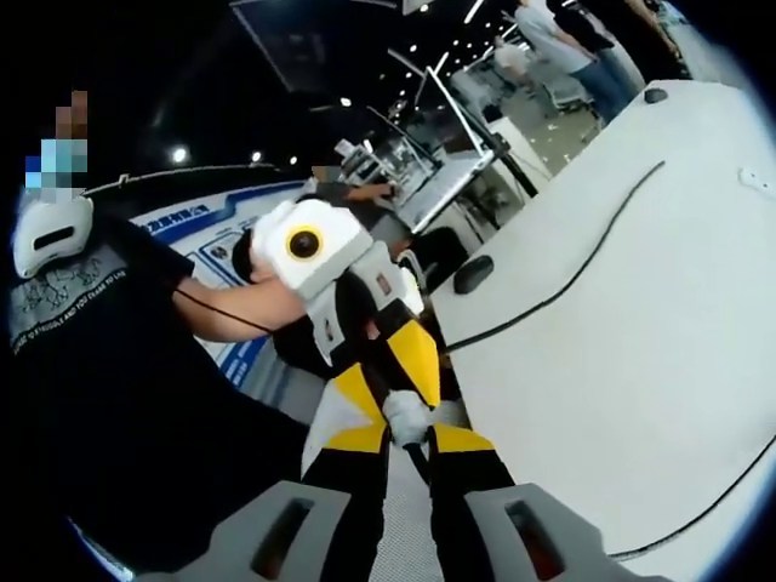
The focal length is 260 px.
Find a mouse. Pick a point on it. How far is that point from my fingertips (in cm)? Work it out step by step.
Where the fingertips would meet: pixel (406, 418), depth ≈ 12.5 cm
Mouse: pixel (475, 272), depth ≈ 47.5 cm
Forward = object depth − fingertip depth = 47.5 − 12.5 = 35.0 cm
Right of the fingertips ≈ 14.3 cm
Down from the fingertips ≈ -11.8 cm
Straight-line distance = √(forward² + right² + down²) = √(35.0² + 14.3² + (-11.8)²) = 39.6 cm
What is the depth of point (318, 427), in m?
0.285
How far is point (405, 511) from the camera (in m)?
0.231
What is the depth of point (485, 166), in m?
0.480
